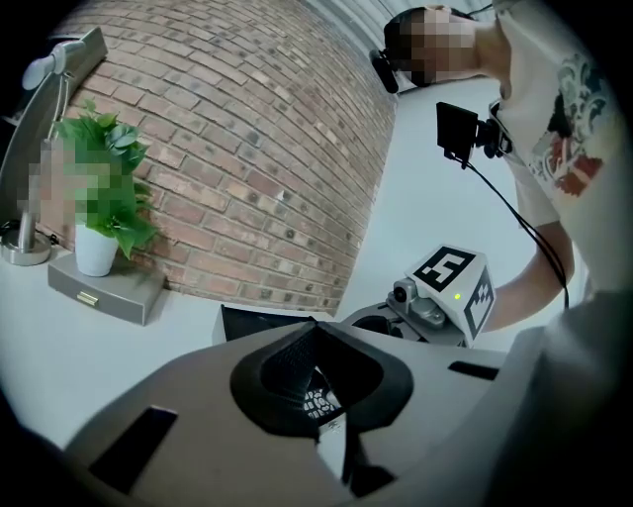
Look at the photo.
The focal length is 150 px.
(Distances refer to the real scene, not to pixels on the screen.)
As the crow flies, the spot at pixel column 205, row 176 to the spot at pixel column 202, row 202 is 74 mm.
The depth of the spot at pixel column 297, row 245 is 570 mm.
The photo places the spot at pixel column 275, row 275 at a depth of 534 mm.
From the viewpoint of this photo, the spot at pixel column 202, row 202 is 350 mm away.
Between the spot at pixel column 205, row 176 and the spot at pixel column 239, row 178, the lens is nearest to the spot at pixel column 205, row 176.
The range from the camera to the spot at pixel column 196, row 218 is 348 mm.
